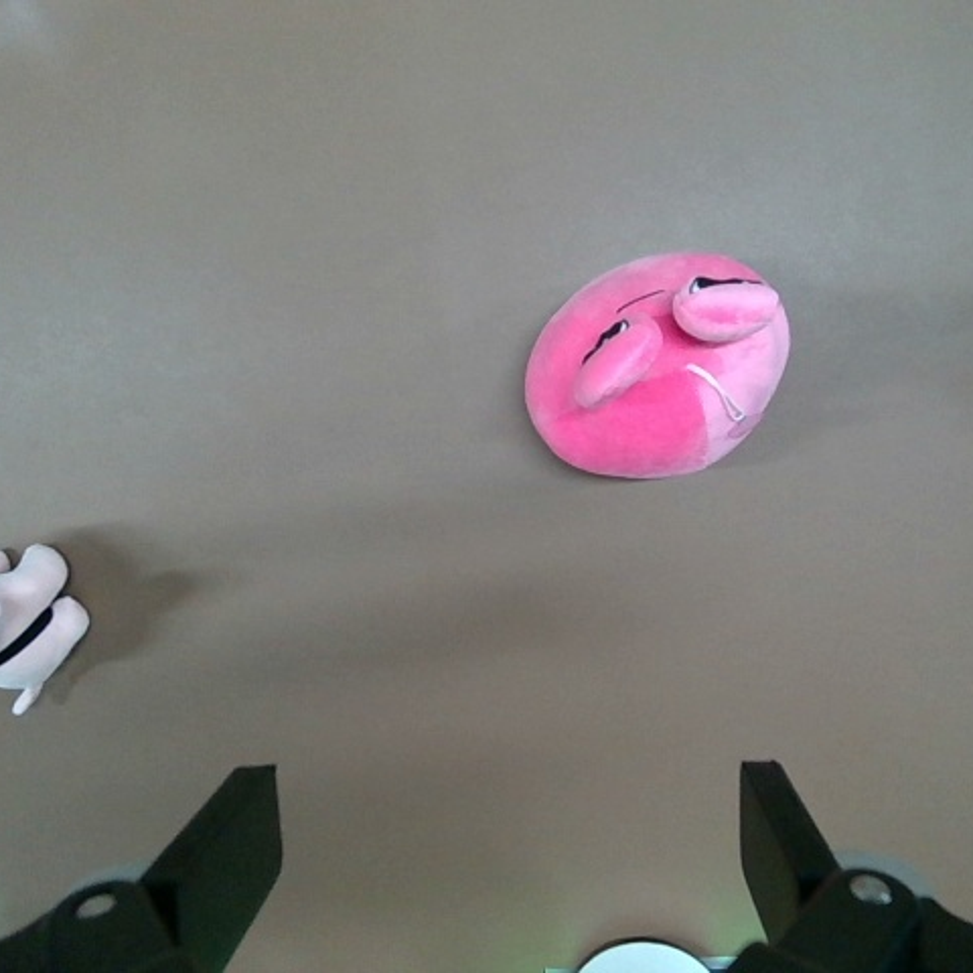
Depth-wise, along the approach, the toy at [653, 369] lies in front of the fingers by 34 cm.
To reach the toy at [653, 369], the hand has to go right.
For pointing at the toy at [653, 369], the required shift in the wrist image is up.
